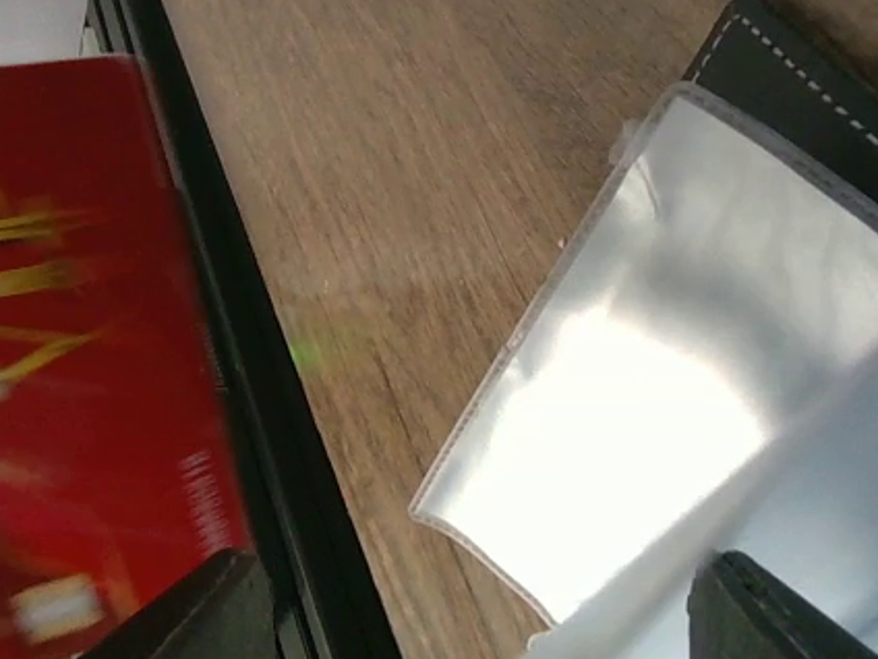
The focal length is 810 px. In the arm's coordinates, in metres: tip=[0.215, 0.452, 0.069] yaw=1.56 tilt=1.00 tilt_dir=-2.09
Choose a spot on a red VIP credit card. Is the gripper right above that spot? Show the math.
Red VIP credit card: pixel (9, 326)
Going straight down, the gripper lands at: (684, 540)
Error right in the picture ~ -0.021 m
Error up in the picture ~ 0.033 m
Picture right, in the arm's axes = (cos(yaw), sin(yaw)) = (cos(1.56), sin(1.56)) = (0.011, 1.000)
Picture up, in the arm's axes = (-sin(yaw), cos(yaw)) = (-1.000, 0.011)
Move = error right * picture right + error up * picture up = -0.021 * (0.011, 1.000) + 0.033 * (-1.000, 0.011) = (-0.033, -0.021) m
Goal = tip + move = (0.215, 0.452) + (-0.033, -0.021) = (0.182, 0.431) m
Distance to move = sqrt((-0.033)**2 + (-0.021)**2) = 0.039 m
Lined up (within 0.02 m)? 0.039 >= 0.02, so no
